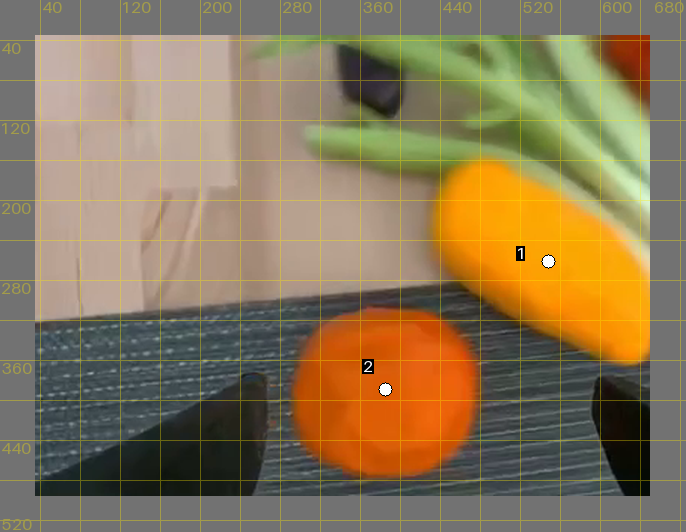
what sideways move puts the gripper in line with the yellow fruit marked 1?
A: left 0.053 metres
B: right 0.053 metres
B
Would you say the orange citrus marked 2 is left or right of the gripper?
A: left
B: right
A
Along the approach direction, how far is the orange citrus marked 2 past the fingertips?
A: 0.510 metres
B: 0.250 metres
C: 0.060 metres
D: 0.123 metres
C
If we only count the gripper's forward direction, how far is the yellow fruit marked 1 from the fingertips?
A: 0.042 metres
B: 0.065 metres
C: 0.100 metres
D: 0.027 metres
C
